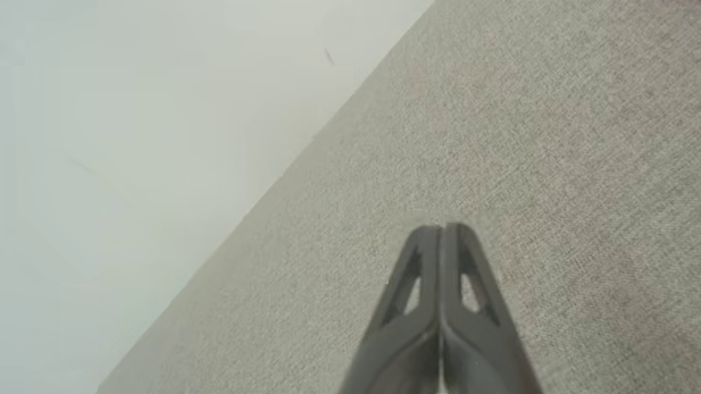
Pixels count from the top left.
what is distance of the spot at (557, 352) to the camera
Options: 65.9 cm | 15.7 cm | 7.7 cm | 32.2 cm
15.7 cm
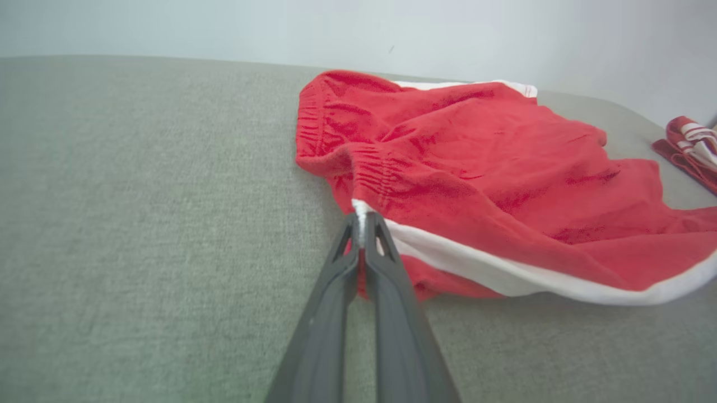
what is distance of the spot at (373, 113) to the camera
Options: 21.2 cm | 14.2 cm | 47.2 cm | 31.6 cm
21.2 cm
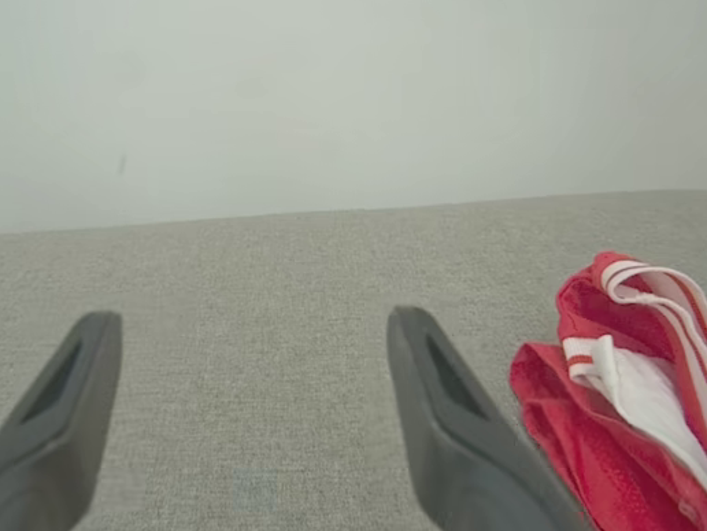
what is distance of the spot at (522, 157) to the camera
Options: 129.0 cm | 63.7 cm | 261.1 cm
63.7 cm
